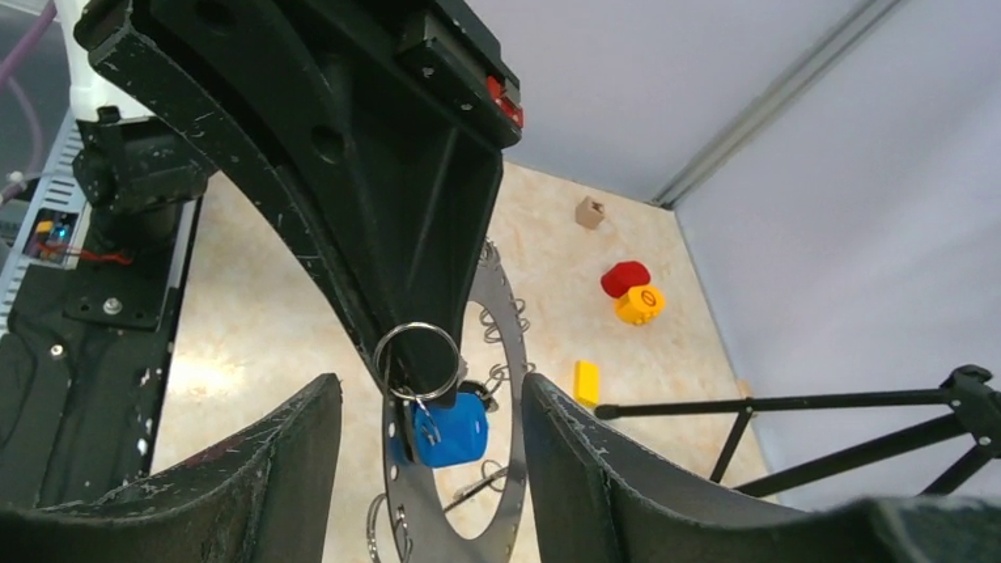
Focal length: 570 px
Not the length, the width: how wide is the blue tag at (452, 427)?
Answer: Just about 1.8 centimeters.
Of the yellow block at (640, 303) and the blue tag at (452, 427), which lies nearer to the camera?
Answer: The blue tag, by the look of it.
